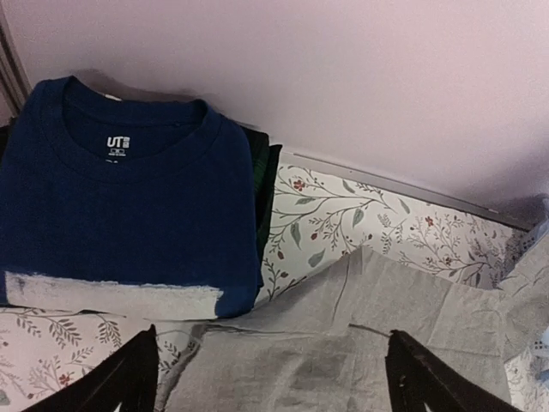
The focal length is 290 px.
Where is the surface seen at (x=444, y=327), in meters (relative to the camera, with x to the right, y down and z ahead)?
(0.258, 0.187, 0.357)

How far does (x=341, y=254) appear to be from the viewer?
0.361 m

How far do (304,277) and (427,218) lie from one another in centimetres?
25.0

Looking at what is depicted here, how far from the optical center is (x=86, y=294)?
0.585 ft

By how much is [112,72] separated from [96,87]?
0.131ft

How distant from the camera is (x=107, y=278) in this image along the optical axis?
18.6cm

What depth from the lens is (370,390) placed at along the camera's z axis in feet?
0.944

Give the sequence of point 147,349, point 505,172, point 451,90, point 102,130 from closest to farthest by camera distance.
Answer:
point 147,349 → point 102,130 → point 451,90 → point 505,172

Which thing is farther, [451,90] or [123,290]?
[451,90]

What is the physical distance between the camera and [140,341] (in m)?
0.082

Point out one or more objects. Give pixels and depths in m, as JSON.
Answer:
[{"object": "navy T-shirt", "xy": [120, 206], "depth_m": 0.212}]

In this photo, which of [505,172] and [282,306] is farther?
[505,172]

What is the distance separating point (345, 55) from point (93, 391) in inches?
12.00

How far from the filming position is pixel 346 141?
1.246 ft

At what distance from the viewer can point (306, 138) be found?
382 millimetres

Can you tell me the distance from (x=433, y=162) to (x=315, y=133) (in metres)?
0.198

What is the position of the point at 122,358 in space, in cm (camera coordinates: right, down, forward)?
(-4.4, 4.6, 7.0)

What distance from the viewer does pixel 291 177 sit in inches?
15.14
